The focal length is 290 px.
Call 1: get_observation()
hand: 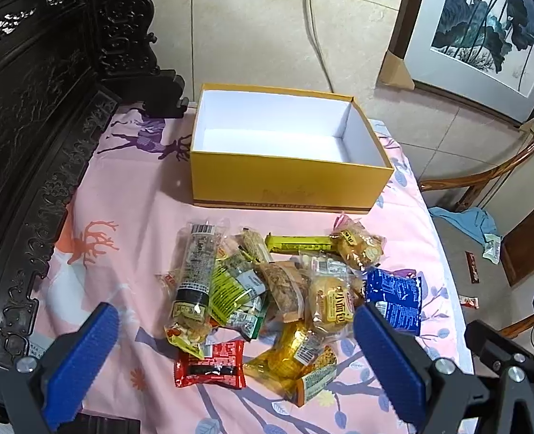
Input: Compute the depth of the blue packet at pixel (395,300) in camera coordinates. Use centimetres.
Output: 39.1
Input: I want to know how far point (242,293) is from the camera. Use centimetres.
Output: 37.1
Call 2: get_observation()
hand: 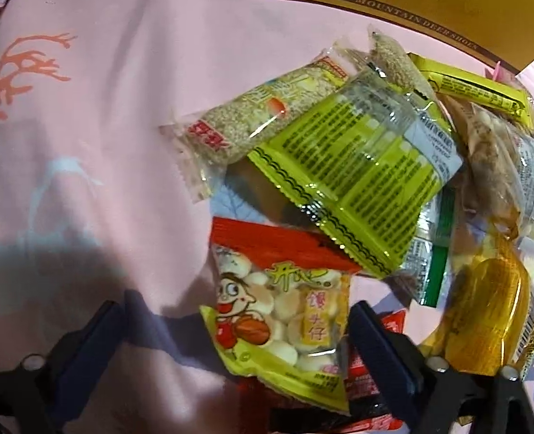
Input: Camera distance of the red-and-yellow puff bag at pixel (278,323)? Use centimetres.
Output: 9.8
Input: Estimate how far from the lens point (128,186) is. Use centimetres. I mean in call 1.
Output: 50.3
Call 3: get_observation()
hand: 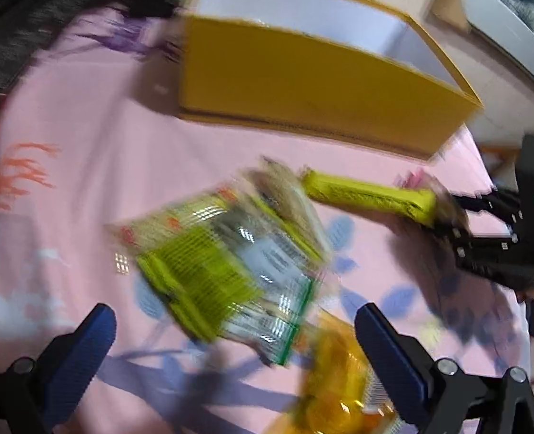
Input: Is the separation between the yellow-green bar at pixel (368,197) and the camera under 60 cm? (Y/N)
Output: Y
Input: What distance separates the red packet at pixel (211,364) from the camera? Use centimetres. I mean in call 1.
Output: 32.3
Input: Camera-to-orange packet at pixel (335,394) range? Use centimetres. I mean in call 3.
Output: 16.7
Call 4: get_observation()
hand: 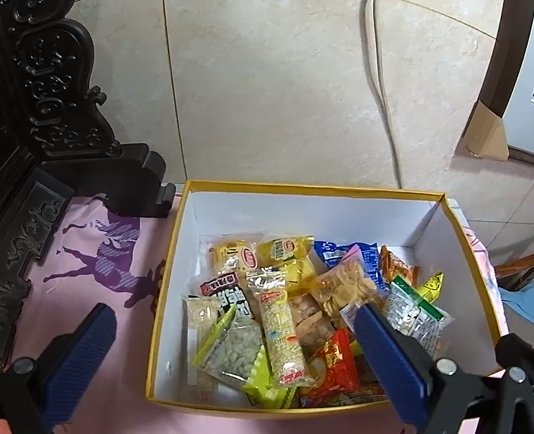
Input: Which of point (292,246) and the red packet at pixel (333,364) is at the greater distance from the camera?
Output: point (292,246)
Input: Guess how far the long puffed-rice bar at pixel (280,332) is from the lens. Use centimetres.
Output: 26.0
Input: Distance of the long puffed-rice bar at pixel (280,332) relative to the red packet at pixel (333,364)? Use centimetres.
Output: 5.8
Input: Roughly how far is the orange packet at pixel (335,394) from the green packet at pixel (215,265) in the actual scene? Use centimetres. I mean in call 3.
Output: 12.2
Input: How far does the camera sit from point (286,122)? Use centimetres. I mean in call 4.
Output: 41.4
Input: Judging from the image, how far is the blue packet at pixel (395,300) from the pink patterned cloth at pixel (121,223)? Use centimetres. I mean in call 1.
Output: 45.4
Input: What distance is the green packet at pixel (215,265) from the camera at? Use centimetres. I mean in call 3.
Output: 19.1
